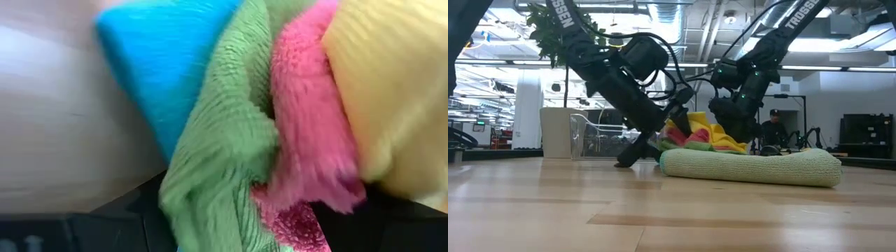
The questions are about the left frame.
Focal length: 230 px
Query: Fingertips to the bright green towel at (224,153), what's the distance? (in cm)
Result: 4.7 cm.
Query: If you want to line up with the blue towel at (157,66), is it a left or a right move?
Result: My answer: left.
